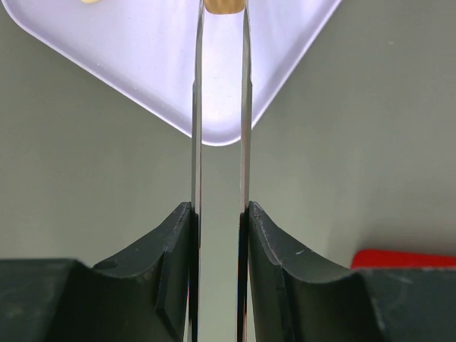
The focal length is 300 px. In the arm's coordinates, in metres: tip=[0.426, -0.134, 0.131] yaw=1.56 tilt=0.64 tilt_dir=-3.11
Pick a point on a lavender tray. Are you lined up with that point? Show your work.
Lavender tray: at (138, 57)
Where the gripper would land, going straight down: (224, 163)
Error right in the image ≈ -0.069 m
Error up in the image ≈ 0.087 m
Image right, in the arm's axes = (cos(yaw), sin(yaw)) = (cos(1.56), sin(1.56)) = (0.011, 1.000)
Image up, in the arm's axes = (-sin(yaw), cos(yaw)) = (-1.000, 0.011)
Move = error right × image right + error up × image up = -0.069 × (0.011, 1.000) + 0.087 × (-1.000, 0.011) = (-0.088, -0.068) m
Target = tip + move = (0.426, -0.134) + (-0.088, -0.068) = (0.338, -0.202) m
Length of the move = √((-0.088)² + (-0.068)²) = 0.111 m
Lined up (within 0.02 m)? 0.111 ≥ 0.02, so no
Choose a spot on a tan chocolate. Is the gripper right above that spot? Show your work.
Tan chocolate: at (223, 1)
Where the gripper would land, going straight down: (224, 163)
Error right in the image ≈ 0.002 m
Error up in the image ≈ 0.104 m
Image right, in the arm's axes = (cos(yaw), sin(yaw)) = (cos(1.56), sin(1.56)) = (0.011, 1.000)
Image up, in the arm's axes = (-sin(yaw), cos(yaw)) = (-1.000, 0.011)
Move = error right × image right + error up × image up = 0.002 × (0.011, 1.000) + 0.104 × (-1.000, 0.011) = (-0.104, 0.003) m
Target = tip + move = (0.426, -0.134) + (-0.104, 0.003) = (0.322, -0.131) m
Length of the move = √((-0.104)² + 0.003²) = 0.104 m
Lined up (within 0.02 m)? 0.104 ≥ 0.02, so no
